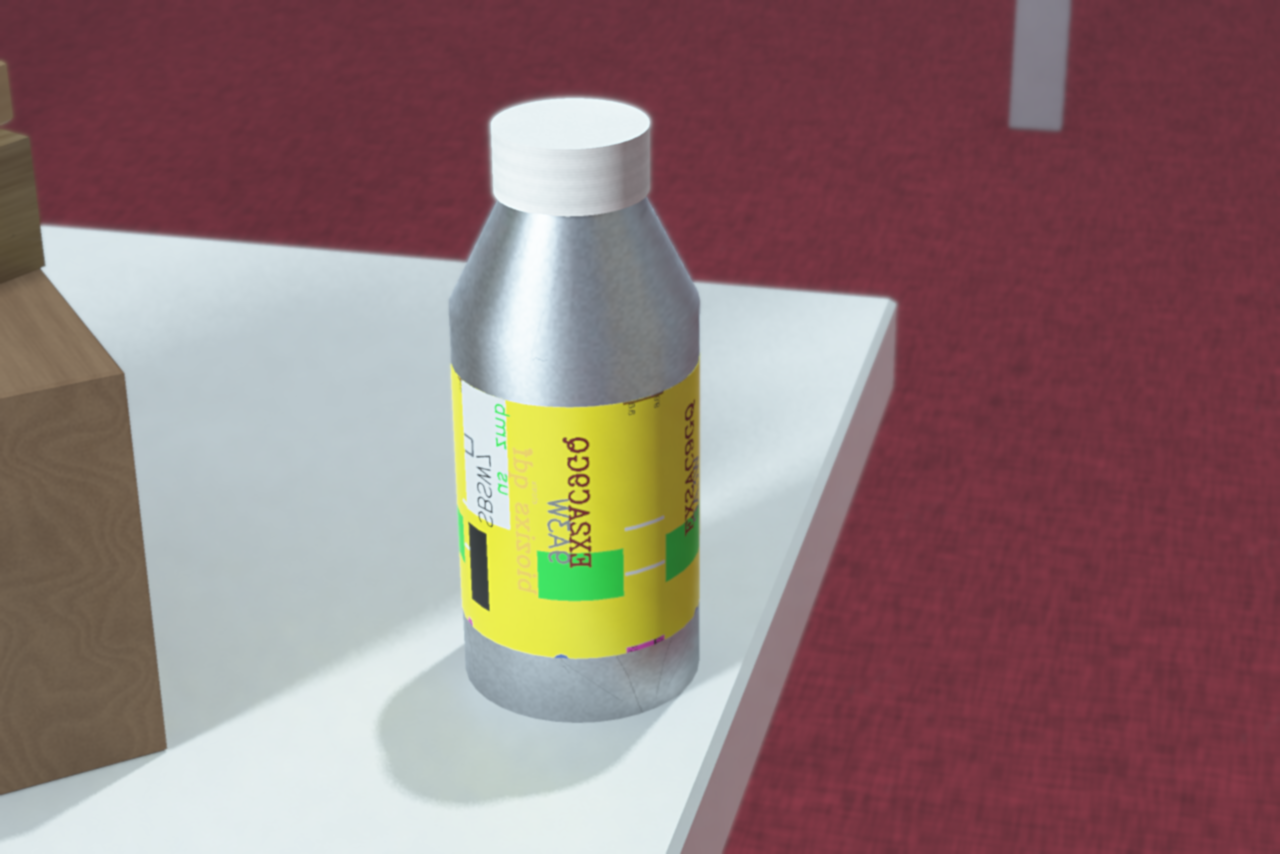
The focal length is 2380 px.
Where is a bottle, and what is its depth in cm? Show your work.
Position in the image: (577, 425)
Edges: (570, 98), (581, 722)
Apparent span = √((581 − 570)² + (722 − 98)²) = 624 px
Physical span ≈ 12.3 cm
Distance = focal length × physical span / apparent span = 2380 × 12.3 / 624 = 46.9 cm
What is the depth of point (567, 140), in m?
0.44
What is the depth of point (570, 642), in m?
0.47
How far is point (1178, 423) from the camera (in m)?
2.36
